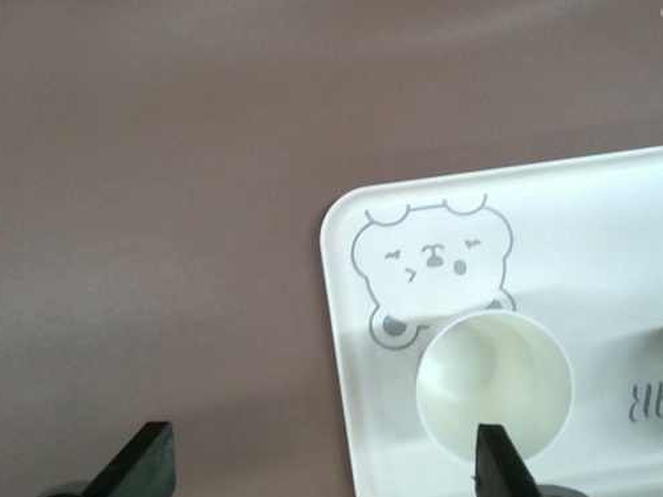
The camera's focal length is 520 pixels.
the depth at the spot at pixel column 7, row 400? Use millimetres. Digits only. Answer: 337
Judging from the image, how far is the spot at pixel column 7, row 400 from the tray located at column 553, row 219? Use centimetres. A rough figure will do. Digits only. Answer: 37
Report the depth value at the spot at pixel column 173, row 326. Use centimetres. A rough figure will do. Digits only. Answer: 33
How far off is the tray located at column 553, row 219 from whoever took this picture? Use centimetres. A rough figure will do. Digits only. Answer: 32
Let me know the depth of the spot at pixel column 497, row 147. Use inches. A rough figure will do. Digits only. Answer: 13
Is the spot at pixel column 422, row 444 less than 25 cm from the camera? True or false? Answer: false
